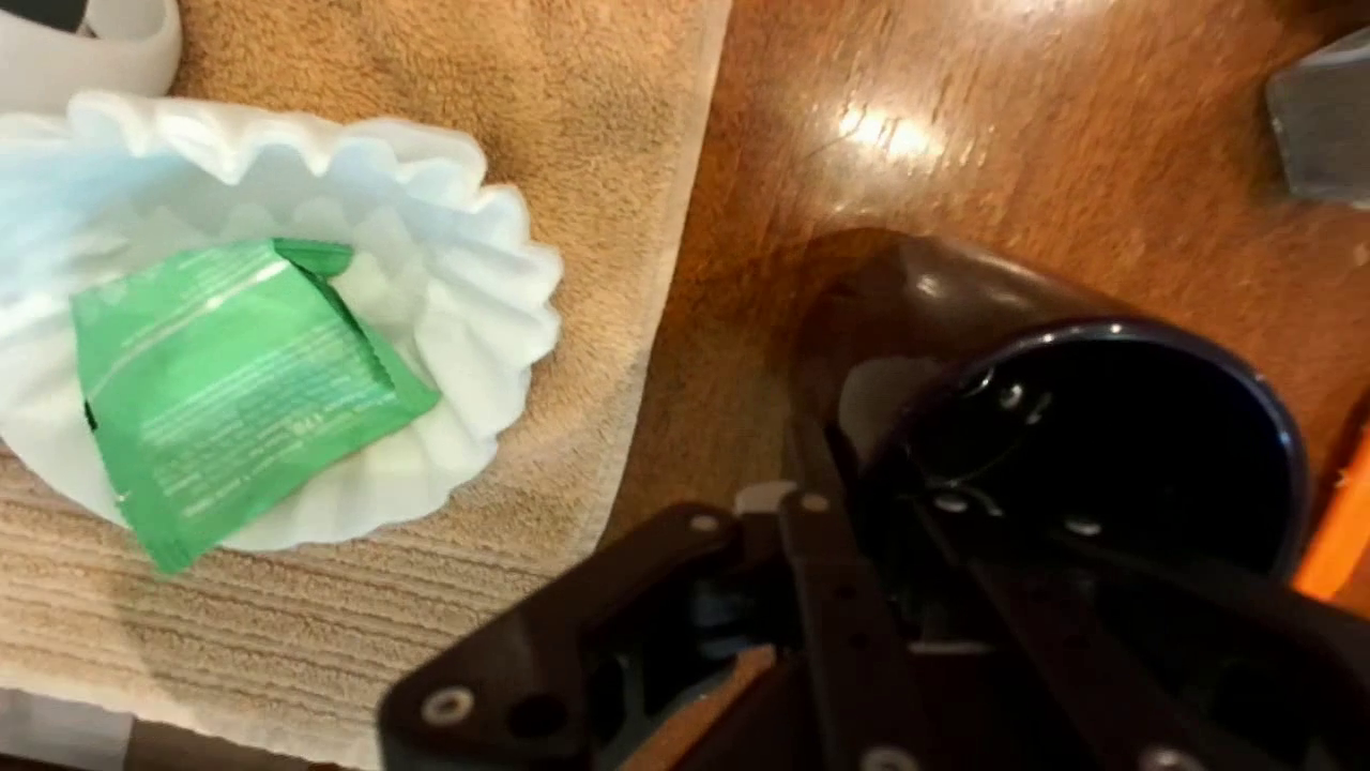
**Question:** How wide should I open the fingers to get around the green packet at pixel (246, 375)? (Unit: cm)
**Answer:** 8.3 centimetres, roughly.

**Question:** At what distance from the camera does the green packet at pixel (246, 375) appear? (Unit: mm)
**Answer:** Looks like 222 millimetres.

